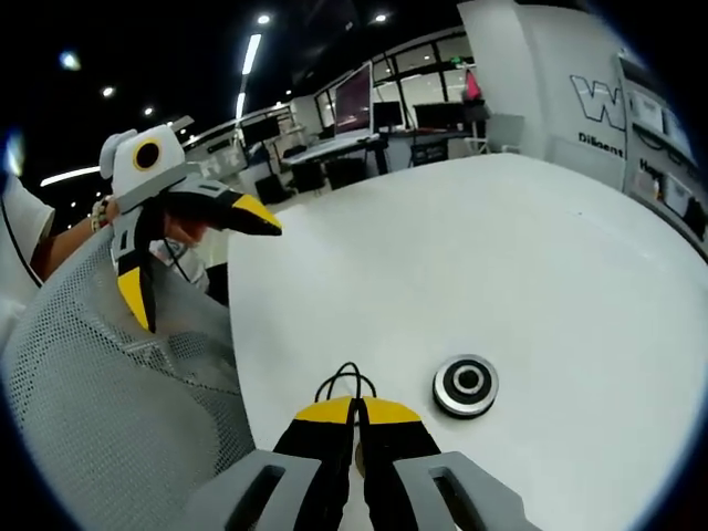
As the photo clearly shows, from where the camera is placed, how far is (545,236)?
0.820 feet

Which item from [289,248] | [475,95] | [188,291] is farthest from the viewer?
[475,95]

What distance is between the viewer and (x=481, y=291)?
0.202 meters

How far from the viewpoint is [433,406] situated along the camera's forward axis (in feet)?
0.434

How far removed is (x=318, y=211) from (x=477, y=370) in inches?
16.04

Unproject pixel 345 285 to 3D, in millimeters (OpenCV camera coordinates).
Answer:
(-12, 6, 248)

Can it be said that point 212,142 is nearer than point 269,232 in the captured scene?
No

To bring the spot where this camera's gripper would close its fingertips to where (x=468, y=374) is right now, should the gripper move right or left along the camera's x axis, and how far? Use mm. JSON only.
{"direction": "right", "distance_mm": 64}

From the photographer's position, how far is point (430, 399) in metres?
0.136

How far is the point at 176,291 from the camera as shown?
0.710 ft

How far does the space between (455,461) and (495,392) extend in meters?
0.086

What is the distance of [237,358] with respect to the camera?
7.60 inches

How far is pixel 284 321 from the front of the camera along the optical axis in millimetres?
223

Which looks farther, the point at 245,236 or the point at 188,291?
the point at 245,236

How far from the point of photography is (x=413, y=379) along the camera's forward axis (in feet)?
0.496

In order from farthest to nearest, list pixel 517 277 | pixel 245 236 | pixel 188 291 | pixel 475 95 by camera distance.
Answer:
pixel 475 95, pixel 245 236, pixel 188 291, pixel 517 277

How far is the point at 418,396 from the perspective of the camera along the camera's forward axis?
0.140m

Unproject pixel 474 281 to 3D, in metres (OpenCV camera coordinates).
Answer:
(0.118, 0.001, 0.215)

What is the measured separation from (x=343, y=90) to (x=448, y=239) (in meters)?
0.730

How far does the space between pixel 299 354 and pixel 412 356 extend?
93 millimetres

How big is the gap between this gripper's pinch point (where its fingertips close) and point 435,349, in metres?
0.070

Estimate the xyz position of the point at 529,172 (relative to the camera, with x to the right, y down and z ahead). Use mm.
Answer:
(520, -328, 508)

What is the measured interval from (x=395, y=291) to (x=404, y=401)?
0.366ft

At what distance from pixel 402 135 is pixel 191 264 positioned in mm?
1988

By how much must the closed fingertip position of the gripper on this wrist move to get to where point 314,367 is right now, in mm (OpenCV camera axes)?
(-37, 7, 49)

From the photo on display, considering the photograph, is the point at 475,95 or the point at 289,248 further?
the point at 475,95

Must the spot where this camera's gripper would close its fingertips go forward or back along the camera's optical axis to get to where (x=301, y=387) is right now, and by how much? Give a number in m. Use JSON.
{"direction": "forward", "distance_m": 0.036}
